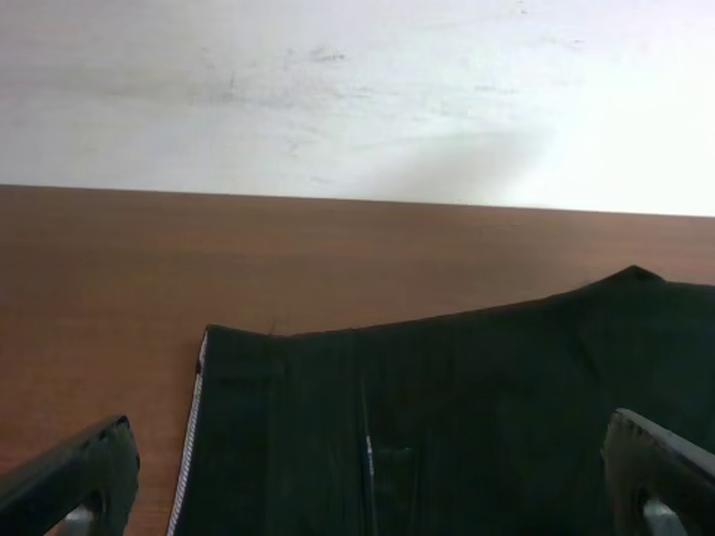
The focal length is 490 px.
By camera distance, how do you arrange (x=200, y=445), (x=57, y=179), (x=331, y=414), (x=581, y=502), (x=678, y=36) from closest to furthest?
1. (x=581, y=502)
2. (x=200, y=445)
3. (x=331, y=414)
4. (x=678, y=36)
5. (x=57, y=179)

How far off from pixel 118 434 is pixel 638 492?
94mm

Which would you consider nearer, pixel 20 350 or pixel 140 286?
pixel 20 350

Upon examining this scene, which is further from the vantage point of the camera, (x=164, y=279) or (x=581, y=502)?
(x=164, y=279)

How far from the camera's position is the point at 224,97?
0.574m

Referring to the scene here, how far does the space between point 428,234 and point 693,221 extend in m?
0.363

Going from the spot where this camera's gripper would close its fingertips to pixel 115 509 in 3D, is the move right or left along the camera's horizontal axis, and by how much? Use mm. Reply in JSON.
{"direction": "left", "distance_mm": 47}

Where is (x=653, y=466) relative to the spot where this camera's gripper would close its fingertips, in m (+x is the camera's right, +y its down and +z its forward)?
(0.046, -0.001, -0.018)

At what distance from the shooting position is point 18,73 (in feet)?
1.875

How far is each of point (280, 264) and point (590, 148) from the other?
40.4 cm

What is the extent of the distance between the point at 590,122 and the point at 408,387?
1.388 ft

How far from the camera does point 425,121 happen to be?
0.577 m

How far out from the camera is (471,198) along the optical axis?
625mm

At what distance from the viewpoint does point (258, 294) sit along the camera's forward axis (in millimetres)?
440

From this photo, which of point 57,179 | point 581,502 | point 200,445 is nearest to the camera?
point 581,502

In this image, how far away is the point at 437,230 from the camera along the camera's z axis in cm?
56.2

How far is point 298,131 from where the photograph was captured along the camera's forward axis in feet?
1.936

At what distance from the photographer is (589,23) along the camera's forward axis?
517mm

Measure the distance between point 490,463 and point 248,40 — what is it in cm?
49.2

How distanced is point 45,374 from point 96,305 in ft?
0.275

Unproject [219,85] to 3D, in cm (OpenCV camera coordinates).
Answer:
(-16.0, -21.2, 56.7)

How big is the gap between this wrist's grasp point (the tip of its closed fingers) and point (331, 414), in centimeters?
23.3

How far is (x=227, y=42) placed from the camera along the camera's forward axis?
543mm

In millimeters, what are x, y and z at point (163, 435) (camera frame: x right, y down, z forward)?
(-120, 104, 303)

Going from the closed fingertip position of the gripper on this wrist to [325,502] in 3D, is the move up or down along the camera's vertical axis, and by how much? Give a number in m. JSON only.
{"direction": "down", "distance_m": 0.095}

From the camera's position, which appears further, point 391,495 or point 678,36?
point 678,36

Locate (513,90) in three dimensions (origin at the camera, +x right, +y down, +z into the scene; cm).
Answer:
(18.1, -20.7, 55.5)
